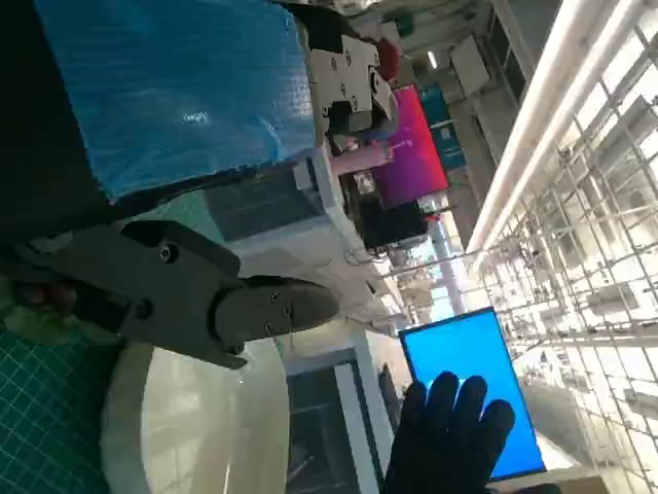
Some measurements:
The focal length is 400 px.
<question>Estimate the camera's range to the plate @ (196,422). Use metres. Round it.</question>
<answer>0.4 meters</answer>
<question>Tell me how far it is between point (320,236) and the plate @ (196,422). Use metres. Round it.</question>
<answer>1.6 meters</answer>
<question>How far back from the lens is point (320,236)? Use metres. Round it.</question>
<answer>2.0 meters</answer>
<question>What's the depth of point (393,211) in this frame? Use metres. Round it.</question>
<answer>2.3 meters</answer>
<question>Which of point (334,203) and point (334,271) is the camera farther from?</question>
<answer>point (334,271)</answer>
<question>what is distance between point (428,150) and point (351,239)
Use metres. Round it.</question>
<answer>0.6 meters</answer>
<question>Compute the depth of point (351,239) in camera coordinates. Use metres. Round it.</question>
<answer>2.0 meters</answer>
